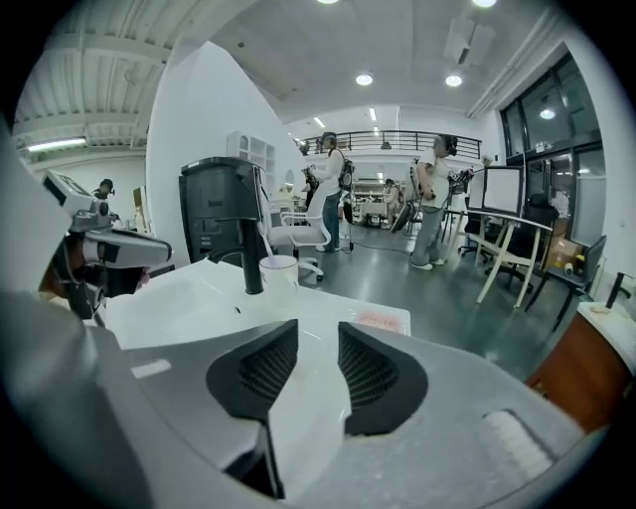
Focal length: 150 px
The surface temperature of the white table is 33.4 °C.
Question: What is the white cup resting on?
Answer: The white cup is on the white table.

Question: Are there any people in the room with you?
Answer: Yes, there are people.

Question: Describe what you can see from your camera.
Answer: A gripper with two black ribbed fingers is over a white table, with people, chairs and equipment in a large white-walled room behind it.

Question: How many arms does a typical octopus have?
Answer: A typical octopus has eight arms.

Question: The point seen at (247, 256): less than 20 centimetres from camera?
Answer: no

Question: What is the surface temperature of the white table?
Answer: The white table's surface temperature is 33.4 °C.

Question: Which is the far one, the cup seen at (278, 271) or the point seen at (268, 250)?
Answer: The point seen at (268, 250) is more distant.

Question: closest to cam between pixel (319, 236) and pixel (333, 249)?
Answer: Pixel (319, 236), it seems.

